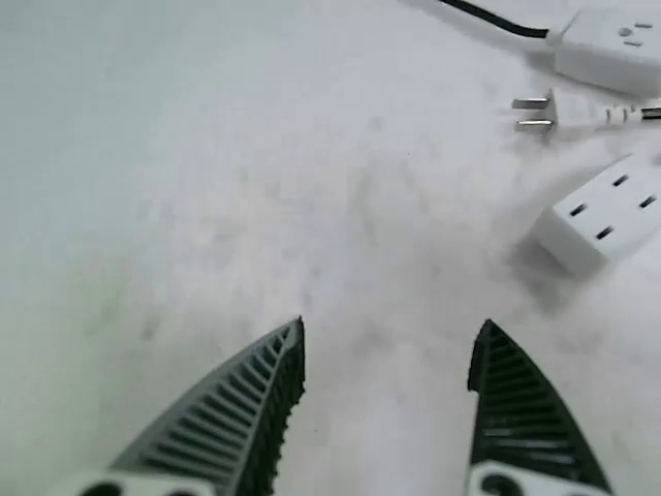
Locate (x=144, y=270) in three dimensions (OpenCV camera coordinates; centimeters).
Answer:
(-8.9, 1.1, 22.3)

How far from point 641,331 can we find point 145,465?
17.1 cm

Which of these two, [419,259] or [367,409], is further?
[419,259]

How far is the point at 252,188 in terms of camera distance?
235 mm

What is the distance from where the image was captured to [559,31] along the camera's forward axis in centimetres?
22.6

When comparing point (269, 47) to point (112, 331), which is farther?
point (269, 47)

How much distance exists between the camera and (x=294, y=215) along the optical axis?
0.729 feet

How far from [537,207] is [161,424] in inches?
6.81

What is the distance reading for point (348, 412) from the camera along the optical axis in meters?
0.176

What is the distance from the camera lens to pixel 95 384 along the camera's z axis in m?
0.201

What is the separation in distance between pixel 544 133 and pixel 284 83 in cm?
14.1

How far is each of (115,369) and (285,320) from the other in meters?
0.077

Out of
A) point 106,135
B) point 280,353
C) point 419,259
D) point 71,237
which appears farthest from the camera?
point 106,135

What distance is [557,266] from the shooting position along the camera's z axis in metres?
0.187

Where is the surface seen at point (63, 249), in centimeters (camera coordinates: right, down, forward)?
(-13.6, 0.1, 23.8)

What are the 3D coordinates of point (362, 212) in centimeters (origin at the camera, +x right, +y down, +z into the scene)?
(1.5, -1.6, 21.6)

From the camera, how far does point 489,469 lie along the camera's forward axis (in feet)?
0.249

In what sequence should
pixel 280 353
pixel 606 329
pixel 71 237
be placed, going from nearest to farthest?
pixel 280 353, pixel 606 329, pixel 71 237

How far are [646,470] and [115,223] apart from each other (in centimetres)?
24.6

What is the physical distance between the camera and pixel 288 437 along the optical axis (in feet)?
0.577

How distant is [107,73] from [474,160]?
236mm

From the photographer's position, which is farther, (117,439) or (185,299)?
(185,299)

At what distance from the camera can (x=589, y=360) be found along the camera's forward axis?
6.66 inches
